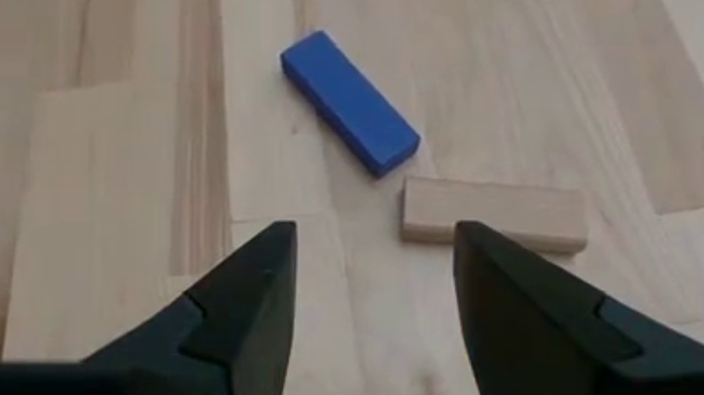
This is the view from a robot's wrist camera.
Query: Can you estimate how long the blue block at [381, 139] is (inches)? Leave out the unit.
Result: 3.0
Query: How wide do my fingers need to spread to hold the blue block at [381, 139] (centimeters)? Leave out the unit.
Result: 2.7
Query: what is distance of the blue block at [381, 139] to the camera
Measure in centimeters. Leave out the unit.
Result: 26.2
